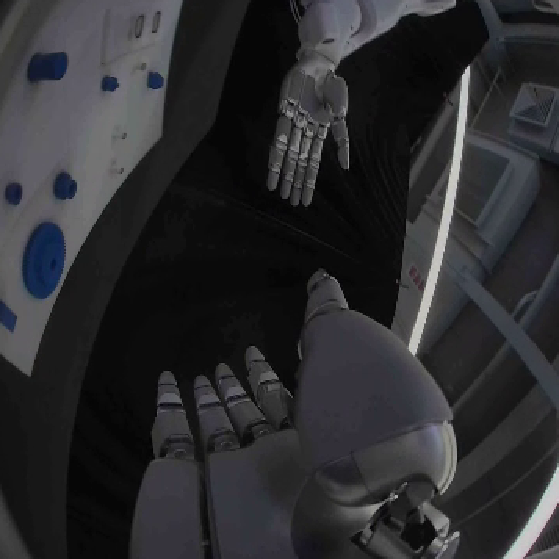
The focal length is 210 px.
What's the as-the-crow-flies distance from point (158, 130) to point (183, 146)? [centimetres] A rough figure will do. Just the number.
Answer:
18
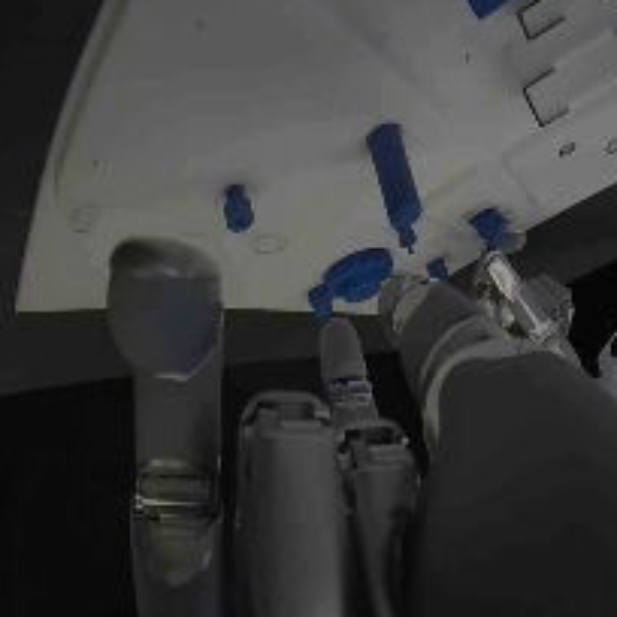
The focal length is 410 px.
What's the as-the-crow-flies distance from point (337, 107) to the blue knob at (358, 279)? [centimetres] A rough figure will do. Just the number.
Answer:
18
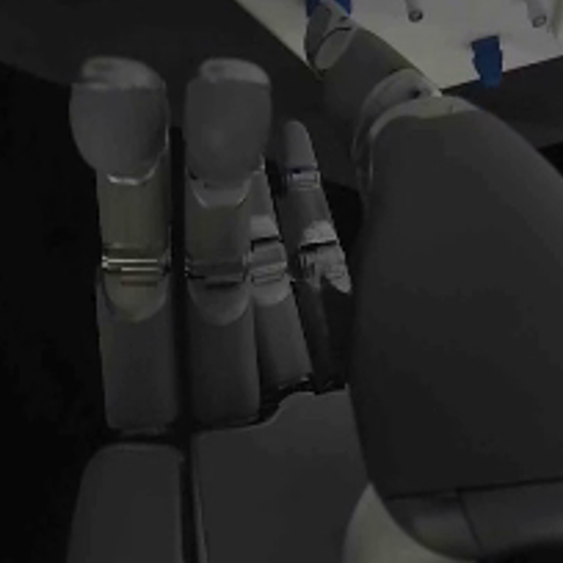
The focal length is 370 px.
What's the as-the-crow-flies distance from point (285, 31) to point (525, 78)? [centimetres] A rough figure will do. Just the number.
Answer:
22
